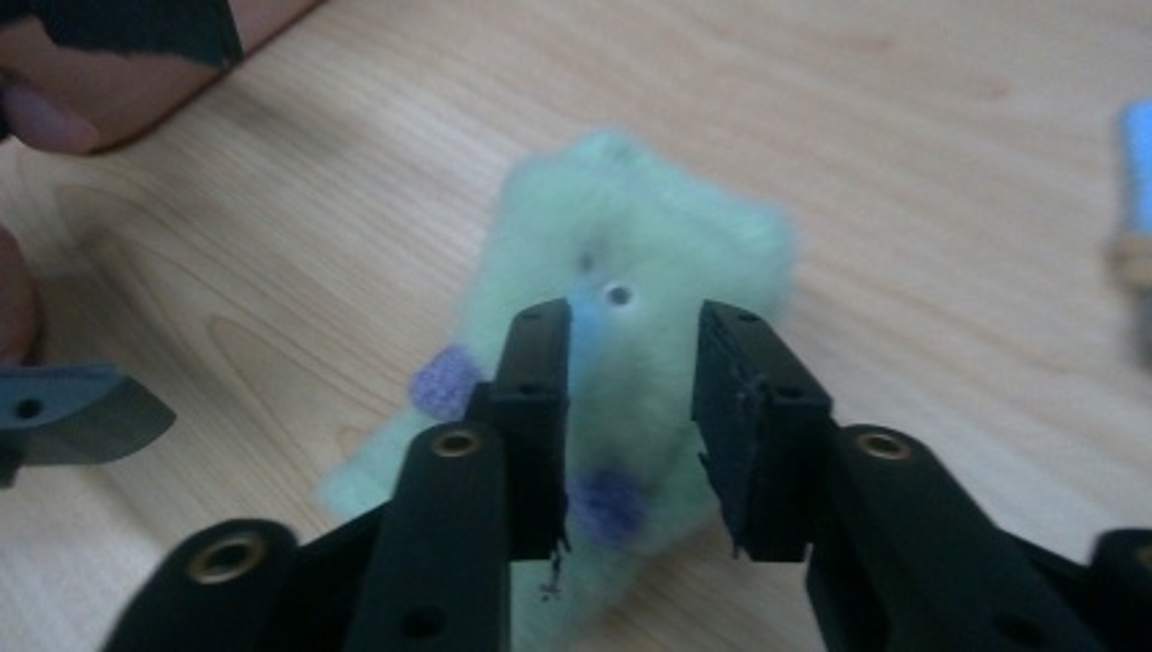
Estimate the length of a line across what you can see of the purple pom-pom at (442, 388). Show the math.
Actual span ~ 1.4 cm
Edge pixels: (429, 415), (462, 349)
Span in pixels = sqrt((462 - 429)**2 + (415 - 349)**2) = 74 px
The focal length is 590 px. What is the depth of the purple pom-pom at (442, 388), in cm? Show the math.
Distance = focal length * actual span / span in pixels = 590 * 1.4 / 74 = 11.2 cm
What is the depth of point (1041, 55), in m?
0.21
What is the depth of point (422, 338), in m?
0.17
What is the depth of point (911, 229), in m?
0.18
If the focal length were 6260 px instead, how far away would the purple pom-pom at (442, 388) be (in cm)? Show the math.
Distance = focal length * actual span / span in pixels = 6260 * 1.4 / 74 = 118.4 cm
